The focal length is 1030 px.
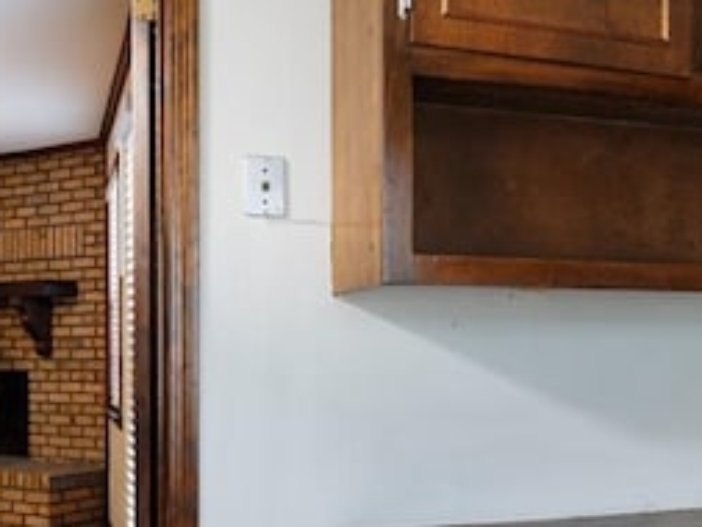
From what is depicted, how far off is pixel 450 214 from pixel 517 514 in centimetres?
63

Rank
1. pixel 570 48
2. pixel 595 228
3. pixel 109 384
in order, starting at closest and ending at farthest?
pixel 570 48 → pixel 595 228 → pixel 109 384

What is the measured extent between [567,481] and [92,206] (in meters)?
4.76

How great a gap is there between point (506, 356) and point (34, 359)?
5.08 metres

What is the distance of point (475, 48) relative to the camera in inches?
69.6

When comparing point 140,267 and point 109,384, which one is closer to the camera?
point 140,267

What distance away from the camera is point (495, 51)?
1.78 metres

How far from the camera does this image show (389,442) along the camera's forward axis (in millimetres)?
2002

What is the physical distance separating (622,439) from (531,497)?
0.81 ft

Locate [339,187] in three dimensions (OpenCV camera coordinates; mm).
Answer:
(-16, -138, 1950)

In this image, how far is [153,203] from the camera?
201 centimetres

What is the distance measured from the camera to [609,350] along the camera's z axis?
7.07 ft

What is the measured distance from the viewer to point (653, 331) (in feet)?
7.18

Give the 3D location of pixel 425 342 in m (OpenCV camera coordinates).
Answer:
(0.15, 0.16, 2.04)

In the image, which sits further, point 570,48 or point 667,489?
point 667,489

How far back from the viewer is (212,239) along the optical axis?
6.34 feet

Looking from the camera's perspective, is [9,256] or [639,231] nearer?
[639,231]

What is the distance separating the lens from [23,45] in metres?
4.42

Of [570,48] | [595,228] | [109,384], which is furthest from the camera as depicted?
[109,384]

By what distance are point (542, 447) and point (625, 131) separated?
0.70 m

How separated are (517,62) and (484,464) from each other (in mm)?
796

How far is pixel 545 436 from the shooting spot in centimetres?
210

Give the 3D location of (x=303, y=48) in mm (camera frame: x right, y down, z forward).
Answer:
(-83, -400, 2008)
